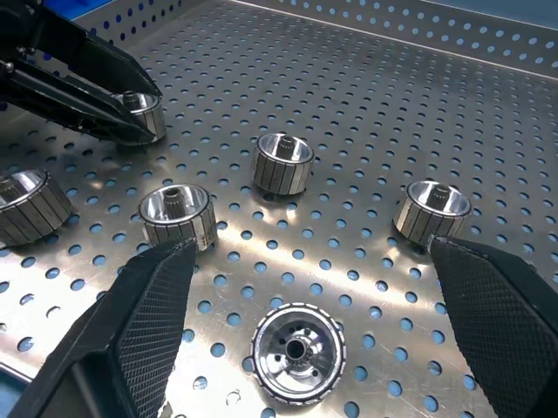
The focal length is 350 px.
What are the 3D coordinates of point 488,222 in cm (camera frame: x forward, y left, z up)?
(21.6, -13.7, -0.9)

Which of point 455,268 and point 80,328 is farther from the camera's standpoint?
point 455,268

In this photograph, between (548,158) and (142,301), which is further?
(548,158)

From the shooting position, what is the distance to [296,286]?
175mm

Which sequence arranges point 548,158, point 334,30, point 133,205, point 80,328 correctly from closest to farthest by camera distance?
point 80,328 < point 133,205 < point 548,158 < point 334,30

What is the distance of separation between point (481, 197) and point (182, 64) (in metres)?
0.27

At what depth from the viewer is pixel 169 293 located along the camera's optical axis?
0.08 m

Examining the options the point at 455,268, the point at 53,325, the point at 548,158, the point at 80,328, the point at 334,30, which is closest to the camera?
the point at 80,328

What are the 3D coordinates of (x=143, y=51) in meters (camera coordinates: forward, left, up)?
(0.324, 0.122, 0.149)

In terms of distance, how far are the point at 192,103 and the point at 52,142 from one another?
0.339 feet

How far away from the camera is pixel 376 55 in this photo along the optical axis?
1.196 ft

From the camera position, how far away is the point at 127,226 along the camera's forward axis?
191 millimetres

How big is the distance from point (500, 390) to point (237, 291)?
0.12m

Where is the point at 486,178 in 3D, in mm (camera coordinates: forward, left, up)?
(245, -154, 22)

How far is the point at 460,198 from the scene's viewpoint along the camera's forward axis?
0.19m

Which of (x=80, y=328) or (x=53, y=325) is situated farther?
(x=53, y=325)

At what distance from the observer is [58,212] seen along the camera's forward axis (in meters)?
0.17

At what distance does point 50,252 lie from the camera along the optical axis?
17.6 centimetres

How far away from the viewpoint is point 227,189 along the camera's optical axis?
0.22 metres

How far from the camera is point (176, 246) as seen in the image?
9.0 centimetres

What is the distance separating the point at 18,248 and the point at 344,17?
0.39 meters

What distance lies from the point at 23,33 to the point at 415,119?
0.28m

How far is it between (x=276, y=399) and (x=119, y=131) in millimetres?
174
